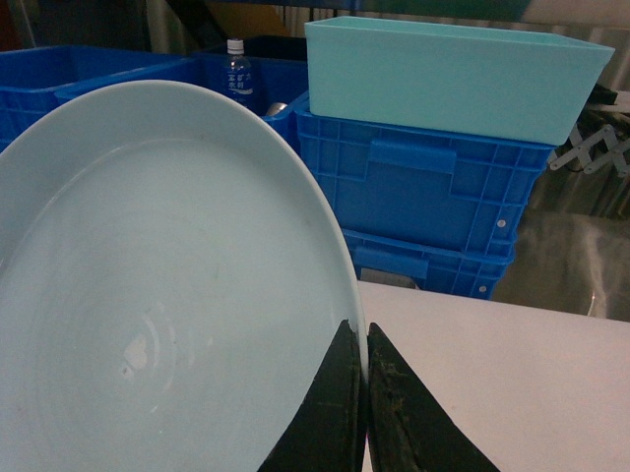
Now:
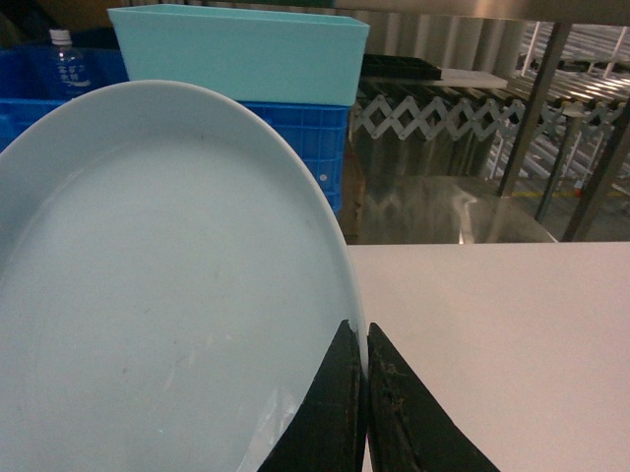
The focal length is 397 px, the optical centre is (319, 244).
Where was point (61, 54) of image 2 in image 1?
[233, 63]
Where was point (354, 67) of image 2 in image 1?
[579, 100]
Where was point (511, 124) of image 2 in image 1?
out of view
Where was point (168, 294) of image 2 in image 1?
moved
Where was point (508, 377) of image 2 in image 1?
out of view
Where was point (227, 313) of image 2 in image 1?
moved
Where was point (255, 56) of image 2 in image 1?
[456, 80]
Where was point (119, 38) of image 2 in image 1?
[310, 53]
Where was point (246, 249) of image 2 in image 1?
moved
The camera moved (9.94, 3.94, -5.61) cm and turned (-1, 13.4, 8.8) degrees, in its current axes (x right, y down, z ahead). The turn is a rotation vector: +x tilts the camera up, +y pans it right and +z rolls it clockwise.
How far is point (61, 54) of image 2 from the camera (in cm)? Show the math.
Match in image 1: (233, 63)
Lens distortion: small
With the camera's turn undone = (233, 63) rotated by (1, -13.4, -8.8) degrees = (96, 62)
Disparity in x = 96 - 61 = 35 px
Pixels from centre = 96 - 319 = -223 px
Depth = (focal length × move right - pixels from centre × move ahead) / disparity = (397 × 9.94 - (-223) × (-5.61)) / 35 = (3946.18 - 1251.03) / 35 = 2695.15 / 35 = 77.0 cm
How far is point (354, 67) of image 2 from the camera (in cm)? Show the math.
Match in image 1: (579, 100)
Lens distortion: small
With the camera's turn undone = (579, 100) rotated by (1, -13.4, -8.8) degrees = (442, 80)
Disparity in x = 442 - 354 = 88 px
Pixels from centre = 442 - 319 = 123 px
Depth = (focal length × move right - pixels from centre × move ahead) / disparity = (397 × 9.94 - 123 × (-5.61)) / 88 = (3946.18 - (-690.03)) / 88 = 4636.21 / 88 = 52.7 cm
